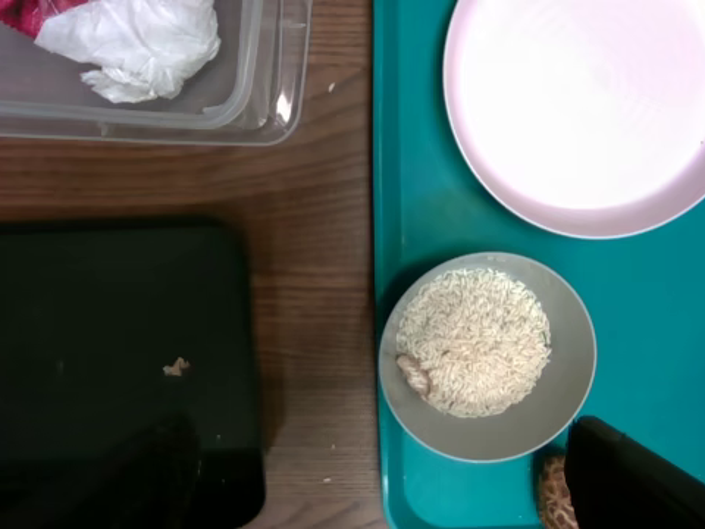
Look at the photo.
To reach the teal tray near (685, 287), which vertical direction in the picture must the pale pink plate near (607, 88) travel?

down

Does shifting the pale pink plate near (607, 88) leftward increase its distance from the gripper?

no

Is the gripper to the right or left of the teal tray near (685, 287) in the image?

left

